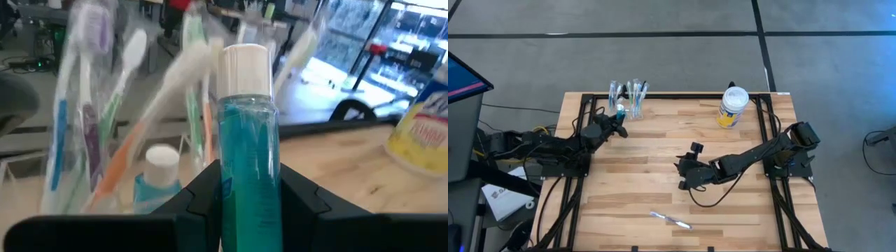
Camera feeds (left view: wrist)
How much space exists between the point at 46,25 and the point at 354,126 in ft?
9.90

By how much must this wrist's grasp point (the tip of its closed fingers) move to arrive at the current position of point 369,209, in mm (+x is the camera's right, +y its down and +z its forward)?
(186, 92, 195)

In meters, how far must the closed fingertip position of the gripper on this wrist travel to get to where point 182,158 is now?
0.21

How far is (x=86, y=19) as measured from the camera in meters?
0.15

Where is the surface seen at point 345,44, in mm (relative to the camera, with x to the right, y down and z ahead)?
(2479, -1703, 4617)

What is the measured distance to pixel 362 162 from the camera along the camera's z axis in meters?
0.41

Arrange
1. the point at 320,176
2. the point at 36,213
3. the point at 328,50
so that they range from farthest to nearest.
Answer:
the point at 328,50, the point at 320,176, the point at 36,213

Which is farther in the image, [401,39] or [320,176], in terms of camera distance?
[401,39]

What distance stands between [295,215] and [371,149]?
1.593ft

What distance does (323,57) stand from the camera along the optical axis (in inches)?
197.36

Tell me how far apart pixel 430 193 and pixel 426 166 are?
55 millimetres

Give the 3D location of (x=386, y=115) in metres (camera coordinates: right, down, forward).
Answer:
(0.432, -0.033, 0.603)

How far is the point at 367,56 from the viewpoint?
428.1 cm

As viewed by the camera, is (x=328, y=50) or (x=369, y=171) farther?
(x=328, y=50)

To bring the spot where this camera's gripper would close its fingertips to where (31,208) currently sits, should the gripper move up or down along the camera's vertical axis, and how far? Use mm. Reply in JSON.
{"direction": "down", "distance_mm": 51}

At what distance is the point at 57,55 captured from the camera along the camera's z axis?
233.2 cm

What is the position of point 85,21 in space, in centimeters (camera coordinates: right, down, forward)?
(-9.2, -7.0, 14.6)

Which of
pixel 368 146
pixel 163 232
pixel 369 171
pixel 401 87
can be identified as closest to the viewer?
pixel 163 232

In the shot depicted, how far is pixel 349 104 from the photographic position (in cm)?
60.4

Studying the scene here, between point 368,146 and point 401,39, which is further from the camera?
point 401,39

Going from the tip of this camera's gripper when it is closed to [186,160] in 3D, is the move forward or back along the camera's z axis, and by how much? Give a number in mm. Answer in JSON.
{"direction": "forward", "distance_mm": 193}

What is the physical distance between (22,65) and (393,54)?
16.609 ft

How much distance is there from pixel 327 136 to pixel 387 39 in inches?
185.84

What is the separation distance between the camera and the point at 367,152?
450 millimetres

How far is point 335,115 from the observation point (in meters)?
0.63

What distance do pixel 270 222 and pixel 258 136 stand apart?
2.9cm

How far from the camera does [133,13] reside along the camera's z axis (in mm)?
2719
